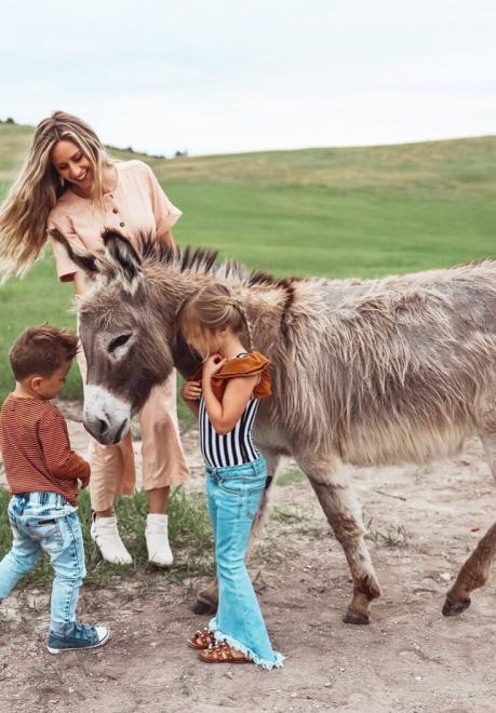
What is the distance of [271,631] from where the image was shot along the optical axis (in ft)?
15.3

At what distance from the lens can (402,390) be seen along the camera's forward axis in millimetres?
4660

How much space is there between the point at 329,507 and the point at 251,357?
3.30ft

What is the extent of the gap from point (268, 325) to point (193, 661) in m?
1.68

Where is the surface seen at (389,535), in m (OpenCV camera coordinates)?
(0.94, 1.19, 5.97)

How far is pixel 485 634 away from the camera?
15.1 ft

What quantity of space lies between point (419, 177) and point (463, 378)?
128 ft

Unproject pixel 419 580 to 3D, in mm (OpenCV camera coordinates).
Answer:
(1024, 1337, 5336)

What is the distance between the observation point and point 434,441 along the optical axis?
186 inches

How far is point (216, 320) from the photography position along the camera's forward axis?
13.1 ft

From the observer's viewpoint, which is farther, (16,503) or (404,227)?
(404,227)

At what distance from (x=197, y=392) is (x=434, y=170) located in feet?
138

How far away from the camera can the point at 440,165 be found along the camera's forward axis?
45312 millimetres

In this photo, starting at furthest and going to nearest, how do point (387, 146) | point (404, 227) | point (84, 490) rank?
1. point (387, 146)
2. point (404, 227)
3. point (84, 490)

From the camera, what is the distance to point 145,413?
5.48 metres

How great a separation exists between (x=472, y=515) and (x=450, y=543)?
1.99 feet

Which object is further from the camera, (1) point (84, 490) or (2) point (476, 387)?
(1) point (84, 490)

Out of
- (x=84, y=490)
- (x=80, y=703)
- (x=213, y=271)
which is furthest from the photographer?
(x=84, y=490)

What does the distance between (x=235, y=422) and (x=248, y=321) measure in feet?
1.83

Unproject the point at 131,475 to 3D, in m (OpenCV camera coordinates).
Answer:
(-0.74, 0.75, 5.66)

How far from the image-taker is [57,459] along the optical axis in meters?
4.14

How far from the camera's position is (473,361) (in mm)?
4605

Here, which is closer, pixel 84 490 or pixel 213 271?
pixel 213 271
